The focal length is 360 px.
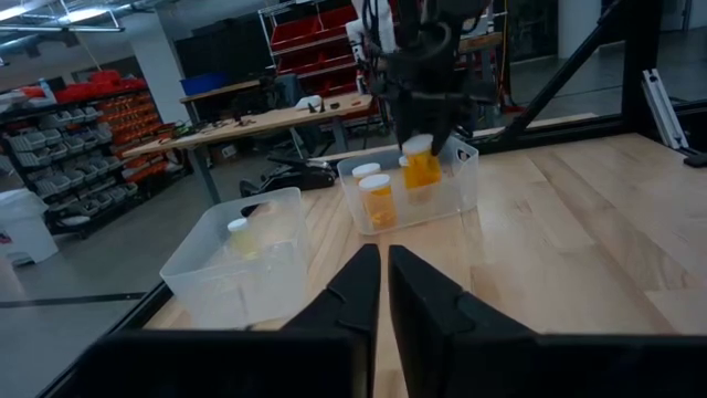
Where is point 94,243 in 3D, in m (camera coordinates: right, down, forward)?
(-2.415, 0.386, 3.268)

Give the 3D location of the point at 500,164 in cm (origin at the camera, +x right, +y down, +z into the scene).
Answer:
(27.2, -7.1, 66.9)

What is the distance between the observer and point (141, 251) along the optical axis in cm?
287.8

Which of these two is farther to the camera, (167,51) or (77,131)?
(167,51)

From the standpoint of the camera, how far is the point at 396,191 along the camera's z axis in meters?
0.505

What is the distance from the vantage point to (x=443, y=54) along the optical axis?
44.3cm

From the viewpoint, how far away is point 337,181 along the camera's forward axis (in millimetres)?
769

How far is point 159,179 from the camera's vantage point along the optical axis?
422.0 centimetres

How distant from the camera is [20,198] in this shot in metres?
3.024

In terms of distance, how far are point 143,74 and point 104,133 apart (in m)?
1.811

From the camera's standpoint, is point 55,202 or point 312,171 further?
point 55,202

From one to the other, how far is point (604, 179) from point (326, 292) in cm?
59.7

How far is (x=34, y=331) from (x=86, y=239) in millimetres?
1500

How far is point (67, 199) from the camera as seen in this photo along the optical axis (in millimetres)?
3476

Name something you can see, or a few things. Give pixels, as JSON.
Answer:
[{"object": "clear bin", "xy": [458, 182]}]

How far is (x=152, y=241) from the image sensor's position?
2.995 m

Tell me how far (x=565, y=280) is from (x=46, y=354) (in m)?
2.538

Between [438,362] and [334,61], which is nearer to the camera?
[438,362]
